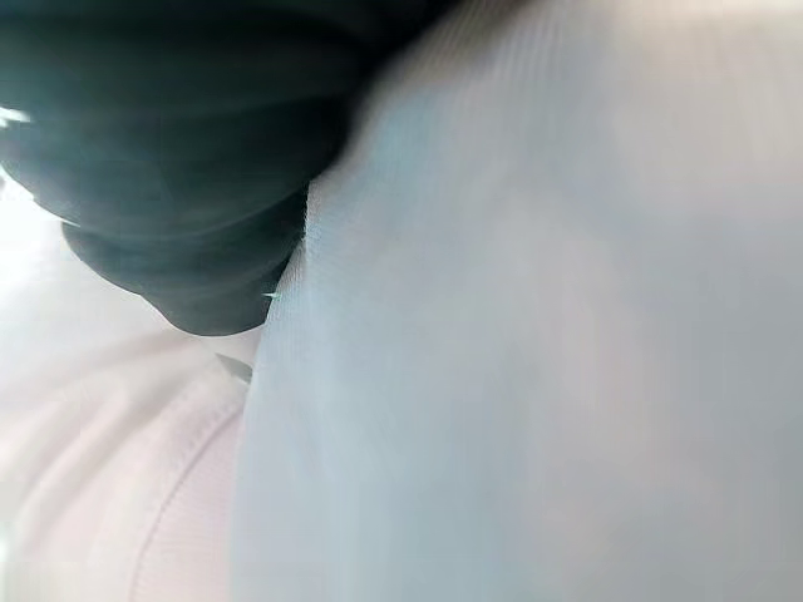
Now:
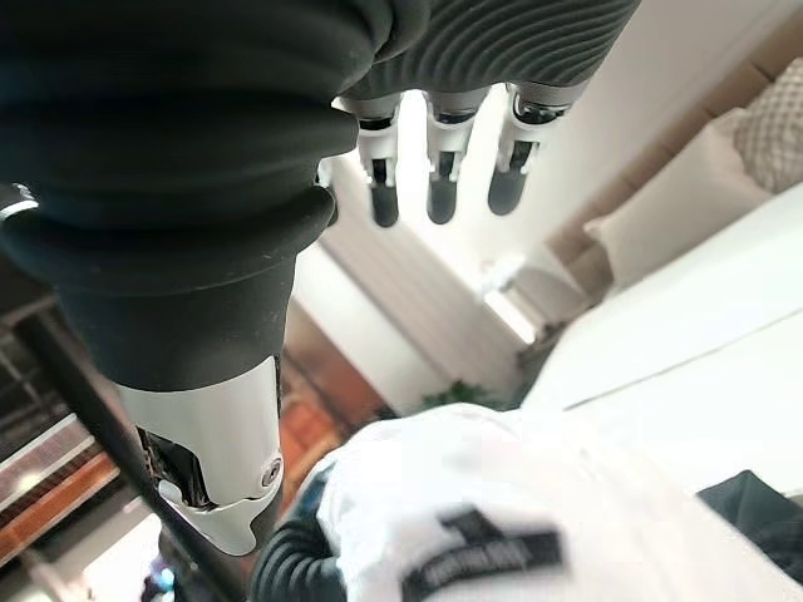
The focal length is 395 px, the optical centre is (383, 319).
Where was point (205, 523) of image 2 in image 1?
moved
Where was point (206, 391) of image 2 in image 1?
moved
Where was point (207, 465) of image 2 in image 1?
moved
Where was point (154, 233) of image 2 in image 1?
moved
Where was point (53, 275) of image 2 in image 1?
on the gripper
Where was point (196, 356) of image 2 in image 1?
on the gripper
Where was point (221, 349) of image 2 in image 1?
on the gripper
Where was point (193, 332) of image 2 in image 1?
on the gripper
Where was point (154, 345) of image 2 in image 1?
on the gripper
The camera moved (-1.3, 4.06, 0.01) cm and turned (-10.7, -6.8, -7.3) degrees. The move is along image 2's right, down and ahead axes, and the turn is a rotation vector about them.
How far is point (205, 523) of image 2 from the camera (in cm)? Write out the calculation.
Match in image 1: it moved, so can't triangulate
Depth ≈ 8.4 cm
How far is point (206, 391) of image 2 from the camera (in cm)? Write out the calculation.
Match in image 1: it moved, so can't triangulate
Depth ≈ 6.8 cm
